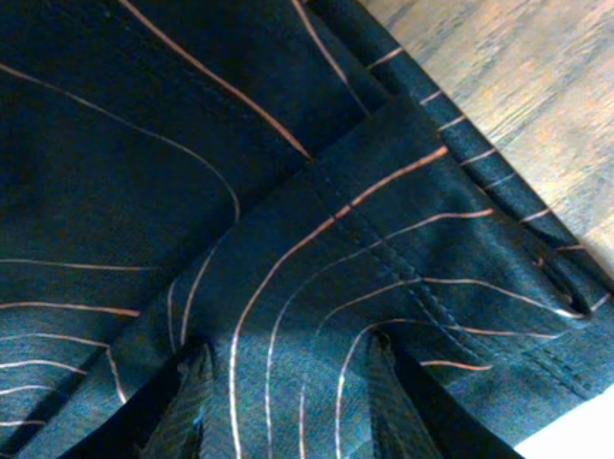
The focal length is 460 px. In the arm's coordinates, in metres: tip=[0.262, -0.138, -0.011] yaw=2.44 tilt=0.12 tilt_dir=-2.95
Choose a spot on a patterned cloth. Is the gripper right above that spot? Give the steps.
Patterned cloth: pixel (163, 165)
Where the gripper would land: (283, 355)
Error right in the picture: about -0.022 m
Error up in the picture: about 0.043 m
Picture right, in the arm's axes = (cos(yaw), sin(yaw)) = (cos(2.44), sin(2.44)) = (-0.764, 0.645)
Picture up, in the arm's axes = (-sin(yaw), cos(yaw)) = (-0.645, -0.764)
Move = error right * picture right + error up * picture up = -0.022 * (-0.764, 0.645) + 0.043 * (-0.645, -0.764) = (-0.011, -0.047) m
Goal = tip + move = (0.262, -0.138) + (-0.011, -0.047) = (0.251, -0.185) m
Distance to move = sqrt((-0.011)^2 + (-0.047)^2) = 0.048 m
Lined up (within 0.02 m)? 0.048 >= 0.02, so no
